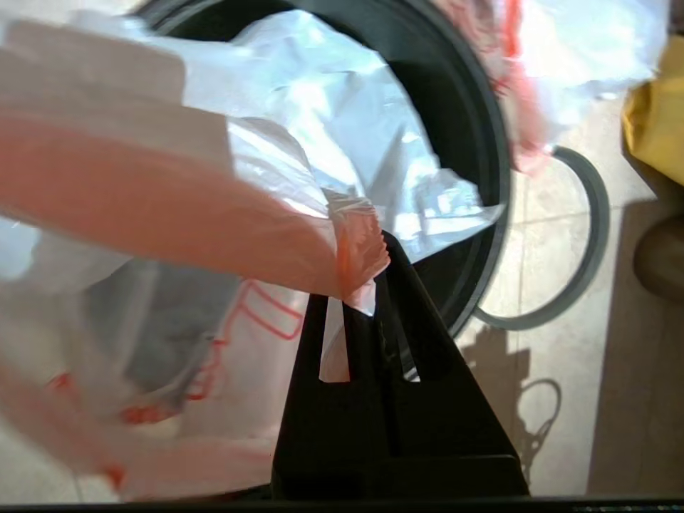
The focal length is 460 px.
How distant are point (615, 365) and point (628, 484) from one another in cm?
27.4

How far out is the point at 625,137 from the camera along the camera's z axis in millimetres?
658

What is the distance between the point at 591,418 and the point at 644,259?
0.922 feet

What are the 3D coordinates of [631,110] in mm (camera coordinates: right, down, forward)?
(386, -195, 642)

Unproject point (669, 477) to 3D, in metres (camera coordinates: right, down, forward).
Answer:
(0.631, 0.429, 0.918)

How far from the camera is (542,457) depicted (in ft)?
2.549

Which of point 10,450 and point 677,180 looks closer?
point 10,450

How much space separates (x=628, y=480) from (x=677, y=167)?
595mm

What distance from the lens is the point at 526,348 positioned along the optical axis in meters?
0.702

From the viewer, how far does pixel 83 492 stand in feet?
1.682

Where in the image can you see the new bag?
[159,214]

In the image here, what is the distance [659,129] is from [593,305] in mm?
265

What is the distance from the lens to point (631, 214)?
705 millimetres

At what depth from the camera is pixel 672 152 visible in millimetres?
615

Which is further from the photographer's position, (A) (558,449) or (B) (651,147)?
(A) (558,449)

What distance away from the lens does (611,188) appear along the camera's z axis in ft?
2.225

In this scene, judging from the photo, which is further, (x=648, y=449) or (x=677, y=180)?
(x=648, y=449)

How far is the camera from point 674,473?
0.920m
